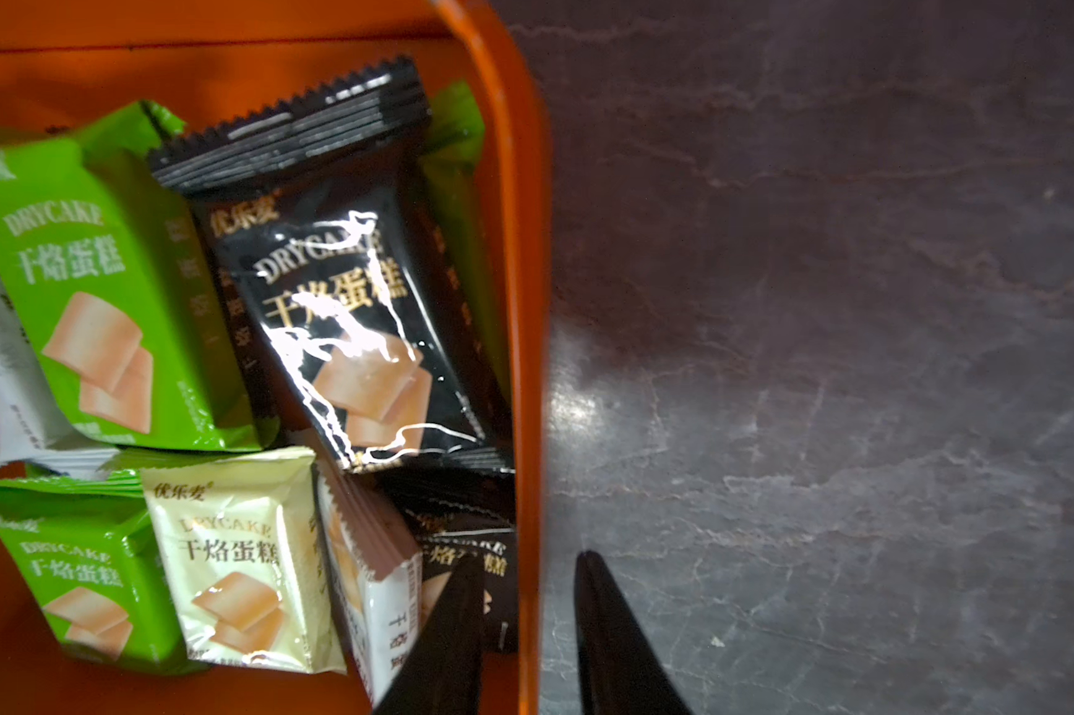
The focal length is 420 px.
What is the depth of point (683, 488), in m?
0.135
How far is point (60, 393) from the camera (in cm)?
10.1
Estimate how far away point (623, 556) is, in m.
0.149
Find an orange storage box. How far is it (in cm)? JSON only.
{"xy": [51, 52], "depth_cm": 10.2}
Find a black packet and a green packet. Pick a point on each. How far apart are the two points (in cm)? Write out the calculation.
Black packet: pixel (298, 181), depth ≈ 7.9 cm
Green packet: pixel (88, 235), depth ≈ 8.6 cm
Offset in the image plane ≈ 4.8 cm
Depth offset = 8.6 - 7.9 = 0.7 cm
Distance = √(offset in the image plane² + depth offset²) = √(4.8² + 0.7²) = 4.9 cm
